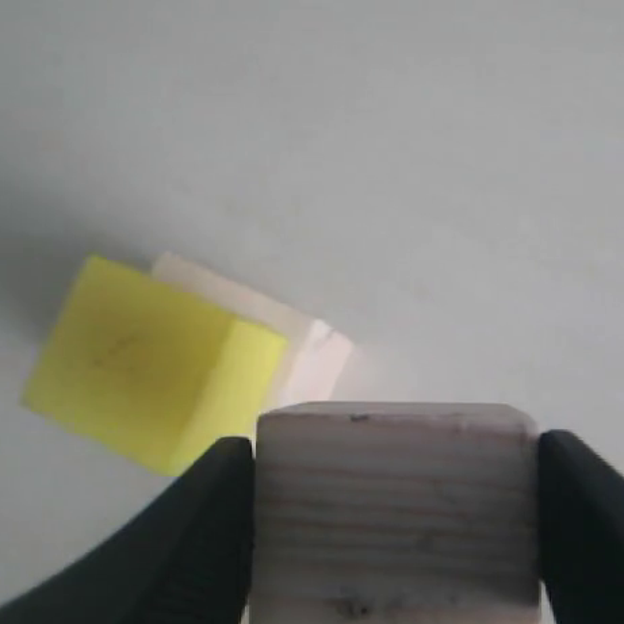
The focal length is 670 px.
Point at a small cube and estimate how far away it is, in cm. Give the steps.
Pixel: (149, 371)
Edges: (118, 451), (191, 294)
Size in the image = √((191 − 118)² + (451 − 294)²) = 173 px
Real size ≈ 5.7 cm
Depth = focal length × real size / size in the image = 670 × 5.7 / 173 = 22.1 cm
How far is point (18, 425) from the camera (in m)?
0.383
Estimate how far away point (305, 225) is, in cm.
37.8
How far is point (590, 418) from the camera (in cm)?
33.4
